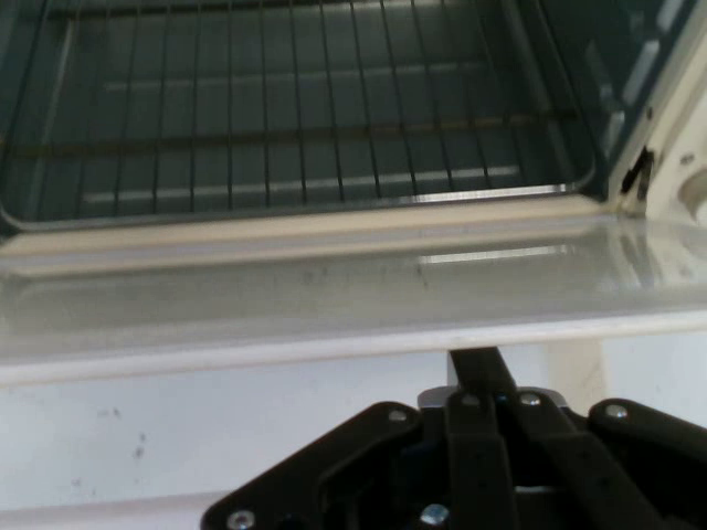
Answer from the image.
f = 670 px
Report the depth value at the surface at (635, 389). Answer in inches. Around 14.3 inches.
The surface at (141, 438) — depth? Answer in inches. Around 14.2 inches.
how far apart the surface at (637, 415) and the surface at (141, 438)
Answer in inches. Around 11.5 inches.
